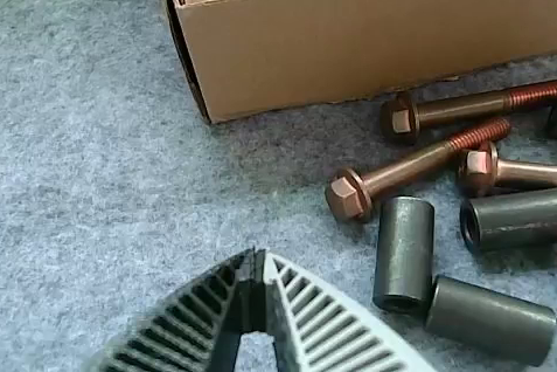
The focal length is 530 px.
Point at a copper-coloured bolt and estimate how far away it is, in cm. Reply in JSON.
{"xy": [404, 117], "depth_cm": 18.1}
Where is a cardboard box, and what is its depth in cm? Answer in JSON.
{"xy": [279, 23], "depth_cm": 15.8}
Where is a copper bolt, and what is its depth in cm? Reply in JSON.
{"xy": [349, 195], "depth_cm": 16.7}
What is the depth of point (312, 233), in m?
0.175
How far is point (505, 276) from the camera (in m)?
0.164
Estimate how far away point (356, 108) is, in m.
0.200
